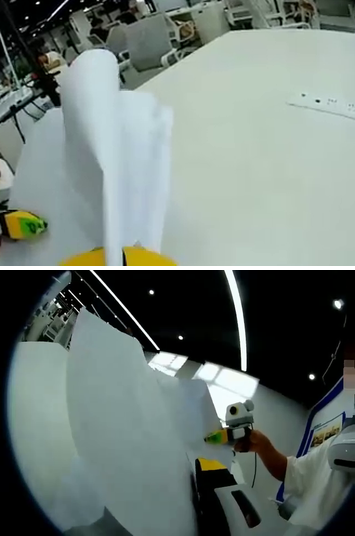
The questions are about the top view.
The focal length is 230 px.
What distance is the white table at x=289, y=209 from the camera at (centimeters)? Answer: ~21.5 cm
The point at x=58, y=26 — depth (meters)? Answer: ~4.414 m
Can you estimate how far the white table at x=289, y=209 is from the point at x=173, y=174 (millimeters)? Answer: ~165 mm
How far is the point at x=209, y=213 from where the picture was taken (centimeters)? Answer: ~24.3 cm
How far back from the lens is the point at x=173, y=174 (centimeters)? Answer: ~31.5 cm
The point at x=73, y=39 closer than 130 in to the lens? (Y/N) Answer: N
